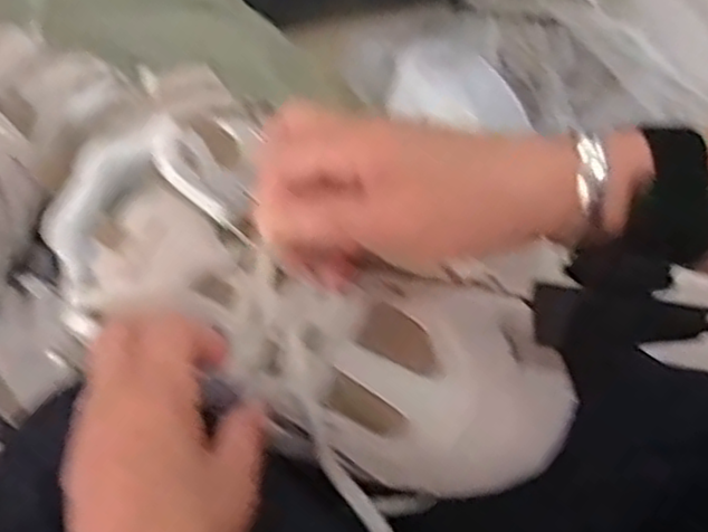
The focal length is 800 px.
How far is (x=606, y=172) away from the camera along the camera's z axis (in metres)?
0.320

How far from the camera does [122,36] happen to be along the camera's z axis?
701 mm

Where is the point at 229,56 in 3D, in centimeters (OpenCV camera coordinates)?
(-11.2, -18.9, 71.5)

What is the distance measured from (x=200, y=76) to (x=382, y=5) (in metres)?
0.420

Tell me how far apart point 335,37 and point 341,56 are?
25 millimetres

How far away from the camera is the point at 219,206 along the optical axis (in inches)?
14.69

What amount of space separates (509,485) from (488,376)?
5.6cm

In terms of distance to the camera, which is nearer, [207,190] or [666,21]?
[207,190]

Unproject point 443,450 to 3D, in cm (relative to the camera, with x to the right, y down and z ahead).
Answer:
(3.9, 8.2, 35.7)

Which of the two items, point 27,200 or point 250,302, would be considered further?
point 27,200

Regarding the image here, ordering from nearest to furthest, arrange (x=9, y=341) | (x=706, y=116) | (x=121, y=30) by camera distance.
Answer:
(x=9, y=341) → (x=121, y=30) → (x=706, y=116)

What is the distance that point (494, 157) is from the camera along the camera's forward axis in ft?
1.061

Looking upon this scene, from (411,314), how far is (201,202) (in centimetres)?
11.1

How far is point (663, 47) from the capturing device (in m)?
0.894

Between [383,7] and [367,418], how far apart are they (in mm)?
699

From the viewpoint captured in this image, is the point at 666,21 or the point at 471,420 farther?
the point at 666,21

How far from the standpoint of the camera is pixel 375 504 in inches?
15.58

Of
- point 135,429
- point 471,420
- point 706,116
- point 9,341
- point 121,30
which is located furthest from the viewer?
point 706,116

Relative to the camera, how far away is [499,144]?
323mm

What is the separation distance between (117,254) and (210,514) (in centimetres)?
13.8

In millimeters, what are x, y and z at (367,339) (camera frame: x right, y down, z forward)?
(6, 33, 364)

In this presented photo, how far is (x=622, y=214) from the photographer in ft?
1.055

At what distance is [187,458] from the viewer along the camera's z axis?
29.9 cm
